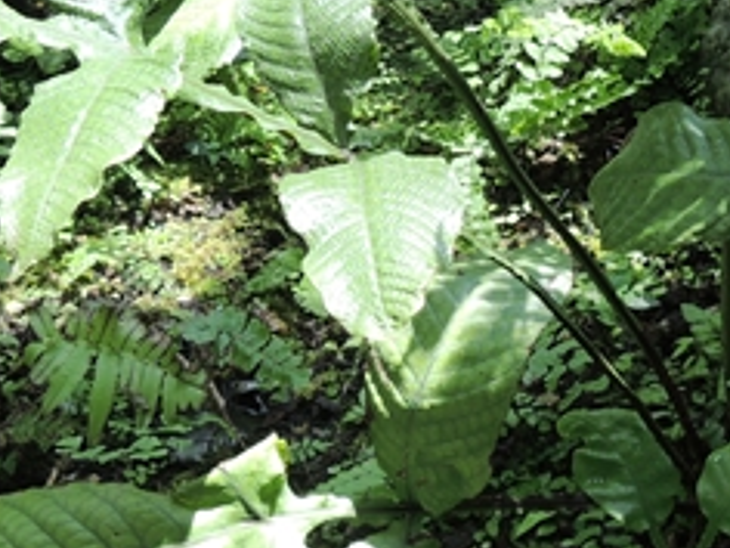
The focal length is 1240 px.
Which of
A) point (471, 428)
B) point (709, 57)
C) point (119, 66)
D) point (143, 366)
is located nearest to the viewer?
point (119, 66)

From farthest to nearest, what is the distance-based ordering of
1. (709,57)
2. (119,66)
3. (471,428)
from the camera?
(709,57) → (471,428) → (119,66)

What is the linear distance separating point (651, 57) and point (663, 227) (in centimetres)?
130

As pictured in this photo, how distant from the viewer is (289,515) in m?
1.50

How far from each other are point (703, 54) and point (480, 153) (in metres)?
0.50

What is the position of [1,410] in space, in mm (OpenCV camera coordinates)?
(-664, 249, 2317)

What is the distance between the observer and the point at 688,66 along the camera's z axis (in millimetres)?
2565

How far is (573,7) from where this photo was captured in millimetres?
2834

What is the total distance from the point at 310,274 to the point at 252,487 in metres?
0.61

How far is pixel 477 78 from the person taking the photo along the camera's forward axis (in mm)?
2697

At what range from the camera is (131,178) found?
2.69 metres

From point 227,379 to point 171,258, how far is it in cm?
33

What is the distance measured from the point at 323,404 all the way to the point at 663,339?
2.06 ft

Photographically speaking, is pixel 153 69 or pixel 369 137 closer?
pixel 153 69

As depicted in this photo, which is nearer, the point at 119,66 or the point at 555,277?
the point at 119,66

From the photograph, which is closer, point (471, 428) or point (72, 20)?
point (72, 20)

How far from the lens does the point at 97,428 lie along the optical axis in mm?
2020

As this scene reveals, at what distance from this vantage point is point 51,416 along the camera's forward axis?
2215 millimetres

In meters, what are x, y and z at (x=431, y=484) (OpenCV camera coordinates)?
(0.08, 0.25, 1.48)

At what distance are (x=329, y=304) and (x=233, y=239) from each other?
1687mm

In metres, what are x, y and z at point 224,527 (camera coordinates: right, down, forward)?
(-0.16, 0.30, 1.47)

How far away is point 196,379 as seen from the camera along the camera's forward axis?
2.09m

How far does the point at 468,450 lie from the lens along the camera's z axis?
1.45 metres
